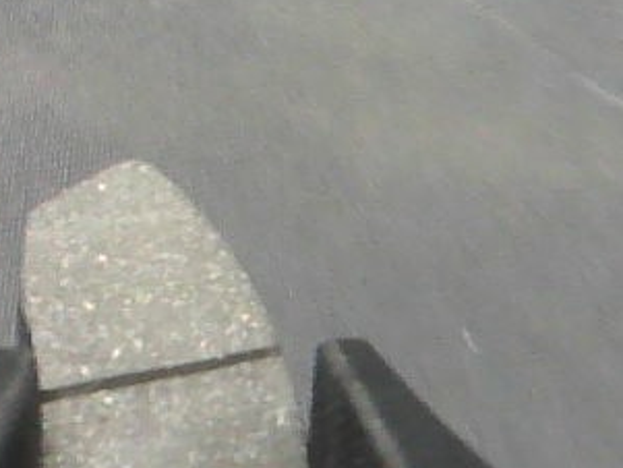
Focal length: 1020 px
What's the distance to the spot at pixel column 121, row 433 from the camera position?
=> 11.6 centimetres.
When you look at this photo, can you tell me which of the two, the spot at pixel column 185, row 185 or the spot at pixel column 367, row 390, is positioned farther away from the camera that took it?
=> The spot at pixel column 185, row 185.
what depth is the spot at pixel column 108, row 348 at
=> 12.3 centimetres.
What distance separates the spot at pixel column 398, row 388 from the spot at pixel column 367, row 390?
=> 0.4 centimetres.
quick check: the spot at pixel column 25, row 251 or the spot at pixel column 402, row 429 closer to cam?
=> The spot at pixel column 402, row 429.
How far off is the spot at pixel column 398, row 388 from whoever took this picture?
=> 11.0 centimetres.
